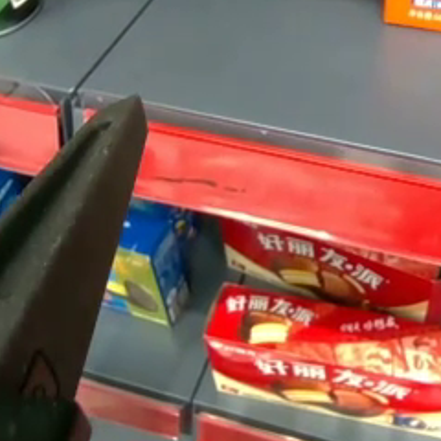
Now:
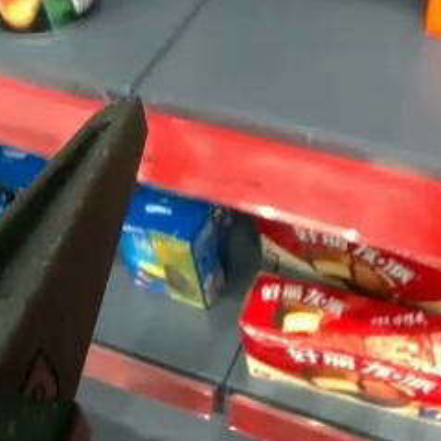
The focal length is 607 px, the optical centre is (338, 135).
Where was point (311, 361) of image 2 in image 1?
[280, 372]
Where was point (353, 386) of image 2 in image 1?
[325, 397]
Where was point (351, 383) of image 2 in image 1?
[323, 393]
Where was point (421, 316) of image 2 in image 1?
[392, 321]
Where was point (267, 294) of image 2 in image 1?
[232, 306]
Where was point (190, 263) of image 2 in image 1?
[151, 278]
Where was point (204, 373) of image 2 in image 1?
[170, 393]
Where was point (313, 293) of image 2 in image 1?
[280, 302]
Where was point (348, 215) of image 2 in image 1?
[316, 215]
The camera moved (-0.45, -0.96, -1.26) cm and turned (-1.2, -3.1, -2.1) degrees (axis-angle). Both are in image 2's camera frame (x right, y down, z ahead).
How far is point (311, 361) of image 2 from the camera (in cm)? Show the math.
In image 1: (280, 372)
Lens distortion: small
Without the rotation = (280, 372) rotated by (1.2, 3.1, 2.1) degrees = (305, 355)
Disparity in x = 305 − 311 = -6 px, too small to triangulate
Depth by eye ≈ 55.9 cm
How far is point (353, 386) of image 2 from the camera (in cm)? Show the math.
In image 1: (325, 397)
Lens distortion: small
Without the rotation = (325, 397) rotated by (1.2, 3.1, 2.1) degrees = (349, 382)
Disparity in x = 349 − 353 = -4 px, too small to triangulate
Depth by eye ≈ 57.4 cm
